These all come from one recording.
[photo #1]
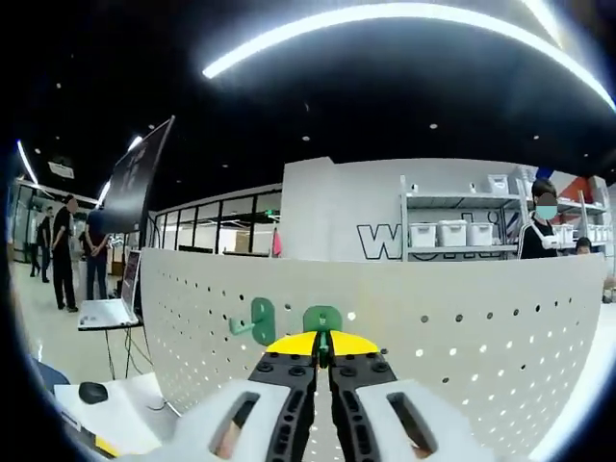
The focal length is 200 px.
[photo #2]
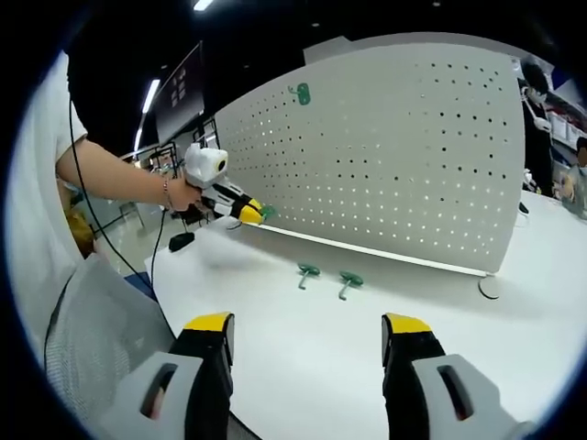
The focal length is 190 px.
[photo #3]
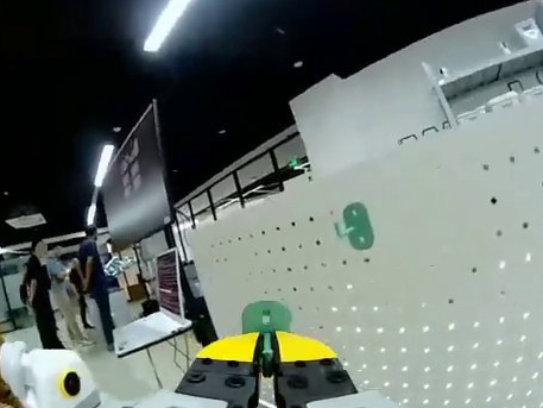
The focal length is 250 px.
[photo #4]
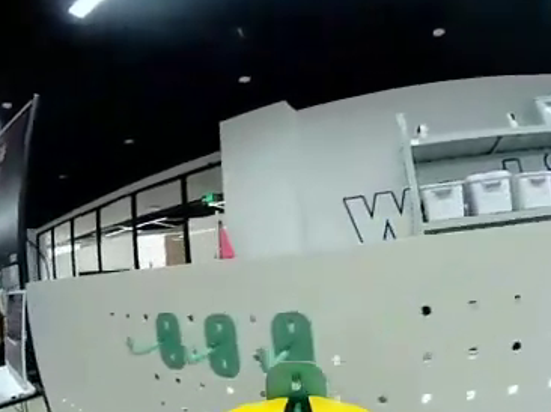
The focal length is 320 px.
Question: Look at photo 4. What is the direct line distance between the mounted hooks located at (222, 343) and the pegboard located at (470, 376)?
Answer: 157 mm.

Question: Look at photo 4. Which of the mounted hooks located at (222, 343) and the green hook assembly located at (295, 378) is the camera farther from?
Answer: The mounted hooks.

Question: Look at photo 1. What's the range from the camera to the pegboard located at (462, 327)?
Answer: 106 mm.

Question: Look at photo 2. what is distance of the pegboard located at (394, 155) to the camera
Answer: 262 mm.

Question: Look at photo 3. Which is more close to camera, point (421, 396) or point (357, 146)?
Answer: Point (421, 396).

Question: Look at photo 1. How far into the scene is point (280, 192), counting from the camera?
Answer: 3688 mm.

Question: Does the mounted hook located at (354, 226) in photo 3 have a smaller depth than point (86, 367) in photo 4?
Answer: Yep.

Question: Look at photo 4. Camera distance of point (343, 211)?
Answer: 2673 mm.

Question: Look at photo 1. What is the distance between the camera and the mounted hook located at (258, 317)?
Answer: 165 mm.

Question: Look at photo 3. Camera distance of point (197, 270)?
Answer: 463 mm.

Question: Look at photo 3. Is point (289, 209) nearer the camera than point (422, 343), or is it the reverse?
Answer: Point (422, 343).

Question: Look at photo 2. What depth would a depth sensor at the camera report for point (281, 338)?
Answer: 227 mm.

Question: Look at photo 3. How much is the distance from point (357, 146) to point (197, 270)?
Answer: 2546 mm.

